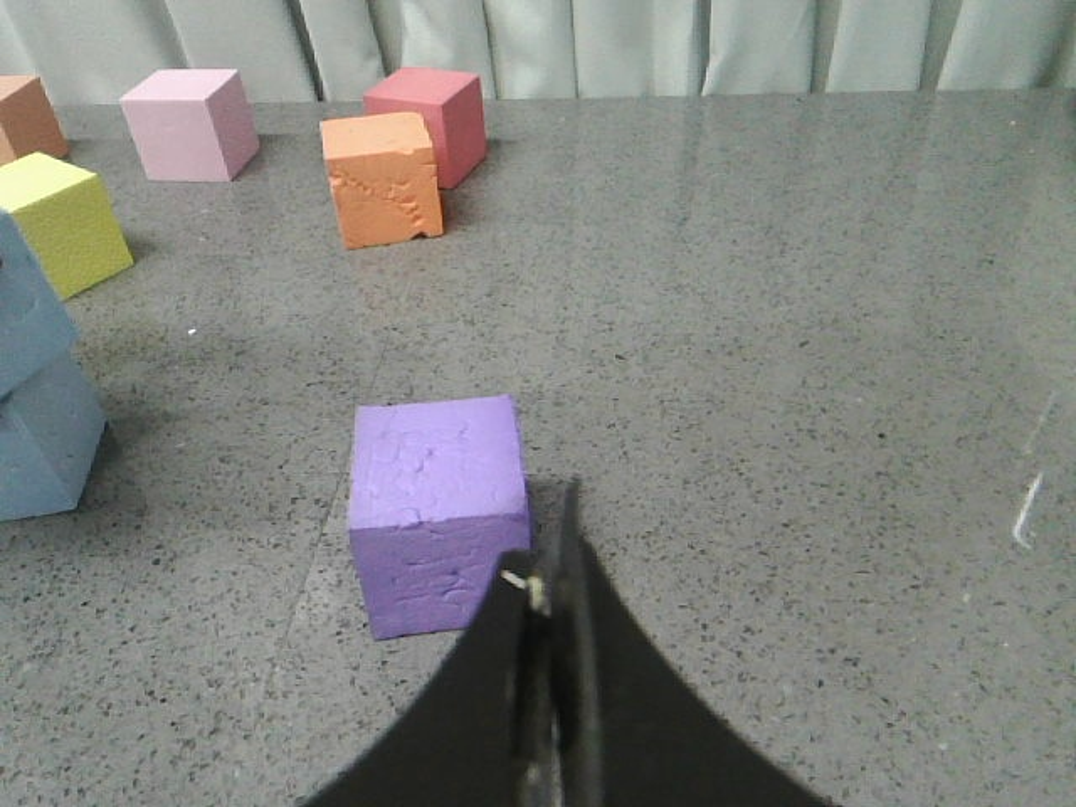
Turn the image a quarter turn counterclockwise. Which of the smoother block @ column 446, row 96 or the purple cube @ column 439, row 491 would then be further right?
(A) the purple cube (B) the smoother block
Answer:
(A) the purple cube
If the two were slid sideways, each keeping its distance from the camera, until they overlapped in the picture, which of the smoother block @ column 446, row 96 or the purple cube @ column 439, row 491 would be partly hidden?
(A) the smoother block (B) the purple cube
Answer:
(A) the smoother block
